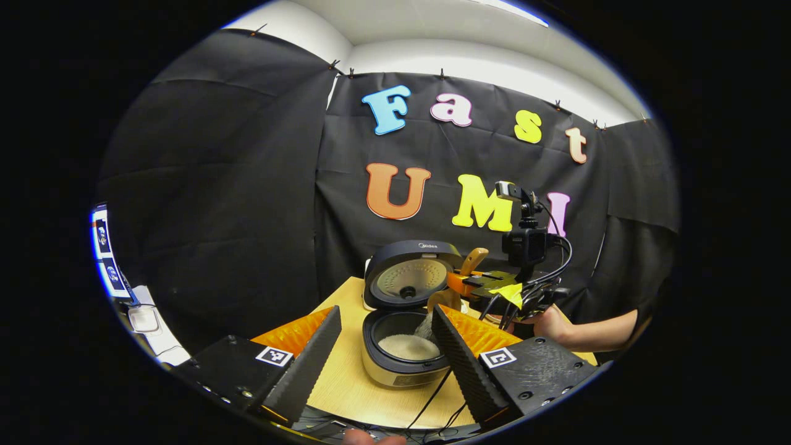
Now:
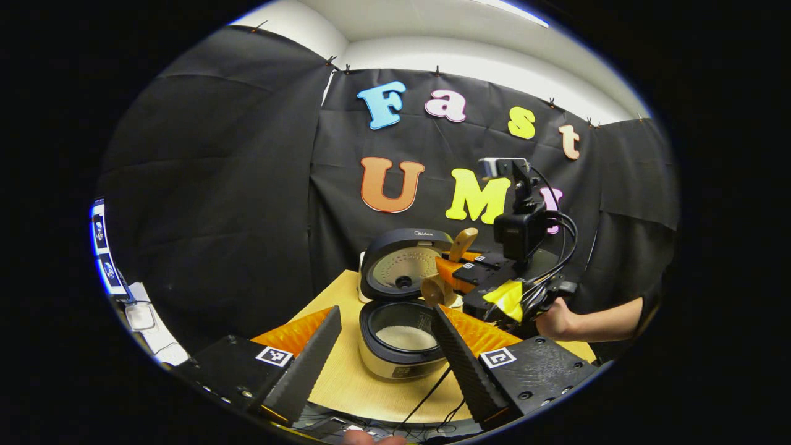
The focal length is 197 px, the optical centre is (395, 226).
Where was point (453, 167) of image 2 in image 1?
[459, 173]
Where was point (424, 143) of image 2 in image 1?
[430, 148]
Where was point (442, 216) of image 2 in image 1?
[448, 223]
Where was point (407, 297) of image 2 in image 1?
[411, 307]
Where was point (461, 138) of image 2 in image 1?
[467, 143]
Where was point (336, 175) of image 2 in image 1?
[341, 181]
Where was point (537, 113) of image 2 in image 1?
[543, 116]
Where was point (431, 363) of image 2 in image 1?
[433, 372]
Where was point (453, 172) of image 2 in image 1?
[460, 178]
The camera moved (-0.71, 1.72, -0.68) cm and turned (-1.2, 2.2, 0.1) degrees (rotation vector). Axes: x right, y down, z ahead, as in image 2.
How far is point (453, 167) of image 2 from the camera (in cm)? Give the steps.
In image 1: (459, 173)
Lens distortion: too large to triangulate
Depth: about 93.1 cm
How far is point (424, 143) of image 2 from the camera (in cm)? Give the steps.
In image 1: (430, 148)
Lens distortion: too large to triangulate
Depth: about 91.0 cm
